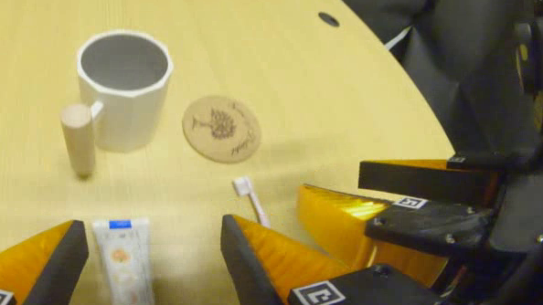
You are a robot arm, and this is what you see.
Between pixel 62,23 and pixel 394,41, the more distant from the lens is pixel 394,41.
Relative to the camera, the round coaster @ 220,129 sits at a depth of 36.9 centimeters.
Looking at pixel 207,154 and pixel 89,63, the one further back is pixel 207,154.
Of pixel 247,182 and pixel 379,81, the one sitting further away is pixel 379,81.
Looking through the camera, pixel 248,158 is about 36.7 centimeters away.
